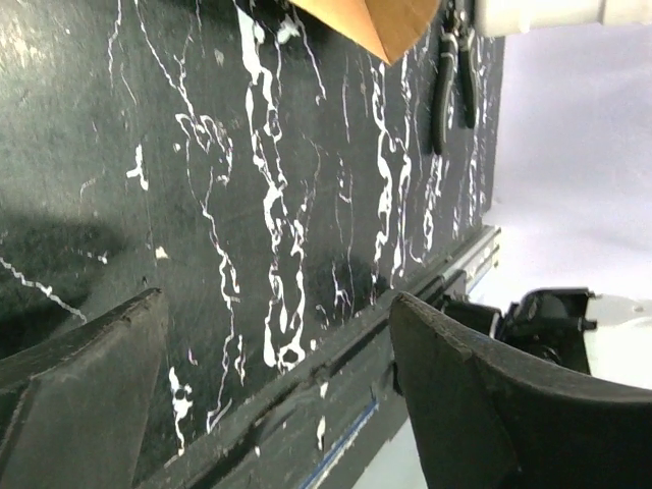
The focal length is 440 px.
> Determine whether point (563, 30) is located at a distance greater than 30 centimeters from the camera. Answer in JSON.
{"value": true}
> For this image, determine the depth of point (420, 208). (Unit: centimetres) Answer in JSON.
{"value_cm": 42.6}
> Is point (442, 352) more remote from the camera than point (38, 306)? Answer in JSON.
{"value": false}
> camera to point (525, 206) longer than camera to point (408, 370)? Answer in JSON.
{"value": true}
